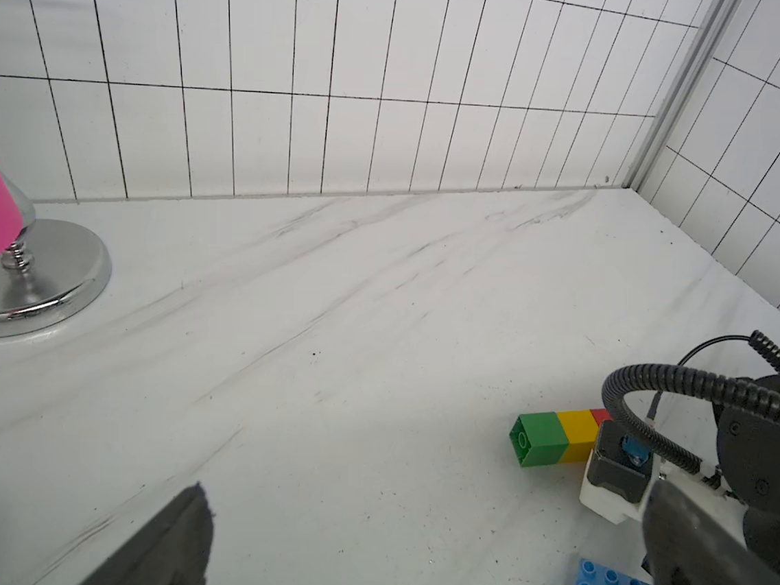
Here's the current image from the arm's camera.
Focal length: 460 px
> How far does the arm still need to advance before the fingertips are even with the small green brick?
[A] 41.7 cm [B] 23.0 cm
[B]
> Is it a move to the right to line the TCP up with the small green brick?
[A] Yes [B] No
[A]
